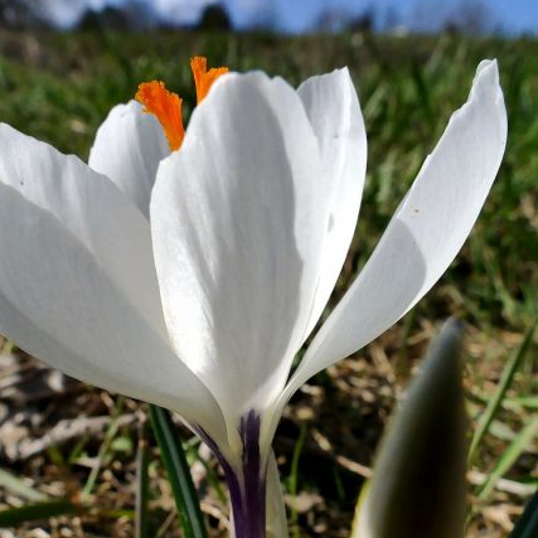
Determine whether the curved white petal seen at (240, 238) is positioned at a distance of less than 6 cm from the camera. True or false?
false

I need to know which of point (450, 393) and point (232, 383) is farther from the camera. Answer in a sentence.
I think point (232, 383).

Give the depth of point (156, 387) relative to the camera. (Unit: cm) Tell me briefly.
About 12.0 cm.

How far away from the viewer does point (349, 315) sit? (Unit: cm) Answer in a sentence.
It's about 11.4 cm away.

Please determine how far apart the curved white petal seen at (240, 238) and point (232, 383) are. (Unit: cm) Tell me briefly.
Somewhere around 1.6 cm.

